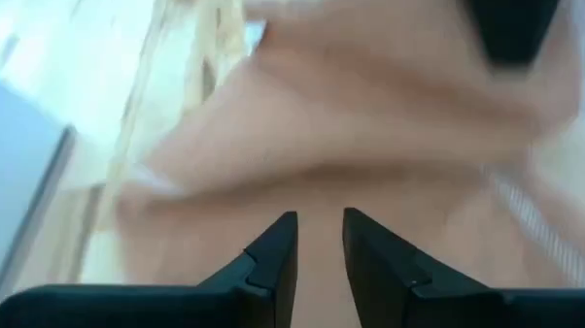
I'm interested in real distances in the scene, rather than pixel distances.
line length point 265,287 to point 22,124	23 cm.
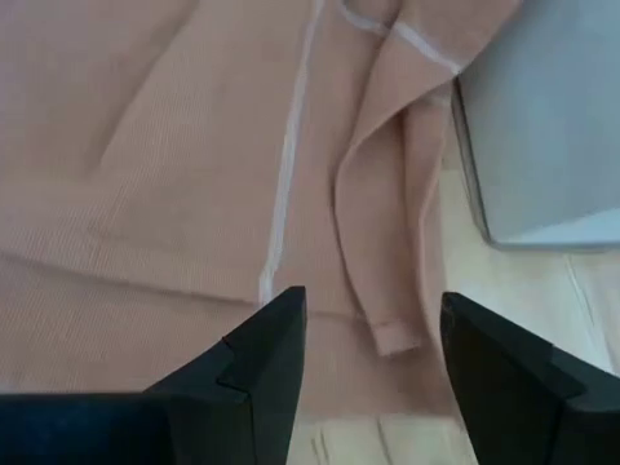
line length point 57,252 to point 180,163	6 cm.
